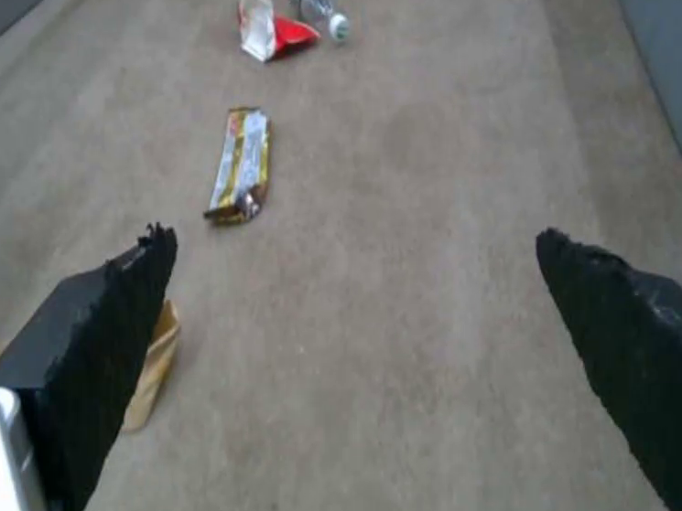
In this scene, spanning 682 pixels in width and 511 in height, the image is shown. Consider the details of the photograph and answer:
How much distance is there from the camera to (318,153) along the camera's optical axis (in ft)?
2.004

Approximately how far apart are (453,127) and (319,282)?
269mm

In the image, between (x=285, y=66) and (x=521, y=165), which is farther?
(x=285, y=66)

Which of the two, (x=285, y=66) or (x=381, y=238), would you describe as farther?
(x=285, y=66)

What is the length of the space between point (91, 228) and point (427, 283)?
0.428 metres

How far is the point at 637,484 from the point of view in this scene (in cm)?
36.1

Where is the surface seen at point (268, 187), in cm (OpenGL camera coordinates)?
(-9.6, 6.7, -58.1)

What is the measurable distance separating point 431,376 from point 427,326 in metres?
0.042

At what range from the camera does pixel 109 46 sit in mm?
834

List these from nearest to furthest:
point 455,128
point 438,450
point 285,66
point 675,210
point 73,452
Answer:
1. point 73,452
2. point 438,450
3. point 675,210
4. point 455,128
5. point 285,66

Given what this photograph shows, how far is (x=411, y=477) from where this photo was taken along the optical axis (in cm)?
37.4

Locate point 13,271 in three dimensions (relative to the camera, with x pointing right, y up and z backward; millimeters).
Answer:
(-407, -15, -531)

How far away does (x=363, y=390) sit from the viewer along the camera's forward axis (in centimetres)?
41.9

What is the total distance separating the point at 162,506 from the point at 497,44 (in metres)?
0.682

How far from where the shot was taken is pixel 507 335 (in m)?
0.440

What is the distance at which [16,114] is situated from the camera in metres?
0.725

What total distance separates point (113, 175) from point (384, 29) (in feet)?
1.586

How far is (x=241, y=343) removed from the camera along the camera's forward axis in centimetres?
45.6

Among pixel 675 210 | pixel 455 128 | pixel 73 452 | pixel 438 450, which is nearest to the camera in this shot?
pixel 73 452

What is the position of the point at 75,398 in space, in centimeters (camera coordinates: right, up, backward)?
(-4.7, -1.9, -7.6)

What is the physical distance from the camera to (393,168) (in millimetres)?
583

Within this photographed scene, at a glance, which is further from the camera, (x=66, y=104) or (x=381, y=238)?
(x=66, y=104)

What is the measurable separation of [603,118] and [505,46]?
184mm
